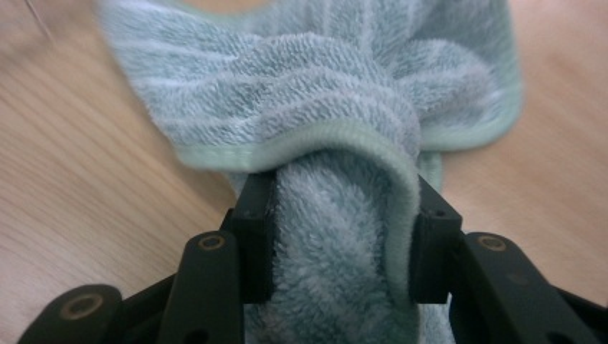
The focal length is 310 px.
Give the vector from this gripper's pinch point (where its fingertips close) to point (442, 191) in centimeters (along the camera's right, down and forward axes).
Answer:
(5.1, 0.2, 2.2)

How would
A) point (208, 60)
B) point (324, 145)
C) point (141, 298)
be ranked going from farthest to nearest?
point (208, 60) → point (324, 145) → point (141, 298)

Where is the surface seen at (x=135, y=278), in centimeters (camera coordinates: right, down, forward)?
(-6.5, 4.2, 12.0)

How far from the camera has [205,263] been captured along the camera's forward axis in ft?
0.21

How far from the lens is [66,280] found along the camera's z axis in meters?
0.12

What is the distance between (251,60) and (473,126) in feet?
0.30

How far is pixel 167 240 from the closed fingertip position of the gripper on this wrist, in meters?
0.07

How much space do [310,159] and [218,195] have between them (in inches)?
2.26

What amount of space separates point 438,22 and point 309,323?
0.12 metres

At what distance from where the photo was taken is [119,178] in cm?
12.7

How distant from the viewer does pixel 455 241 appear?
74mm

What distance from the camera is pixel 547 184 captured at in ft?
0.47

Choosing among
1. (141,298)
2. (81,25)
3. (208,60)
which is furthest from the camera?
(81,25)

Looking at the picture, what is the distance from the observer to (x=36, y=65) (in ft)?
0.44

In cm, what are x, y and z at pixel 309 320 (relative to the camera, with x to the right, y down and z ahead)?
(0.1, 4.0, 8.3)

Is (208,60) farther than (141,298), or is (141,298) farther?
(208,60)

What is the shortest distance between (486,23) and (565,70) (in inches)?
2.75

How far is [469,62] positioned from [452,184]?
1.99 inches

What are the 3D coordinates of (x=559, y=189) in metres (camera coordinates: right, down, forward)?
(0.117, 0.008, 0.142)

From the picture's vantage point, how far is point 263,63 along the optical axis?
0.10m

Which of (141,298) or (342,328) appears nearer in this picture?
(141,298)

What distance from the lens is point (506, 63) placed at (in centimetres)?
12.8

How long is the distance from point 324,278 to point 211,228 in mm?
61

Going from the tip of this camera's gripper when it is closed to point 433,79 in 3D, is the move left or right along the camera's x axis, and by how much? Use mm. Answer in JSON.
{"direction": "right", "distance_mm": 38}

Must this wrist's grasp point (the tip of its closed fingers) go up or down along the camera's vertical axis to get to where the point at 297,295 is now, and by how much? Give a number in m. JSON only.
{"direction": "down", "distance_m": 0.027}

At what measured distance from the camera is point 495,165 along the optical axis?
14.1 centimetres
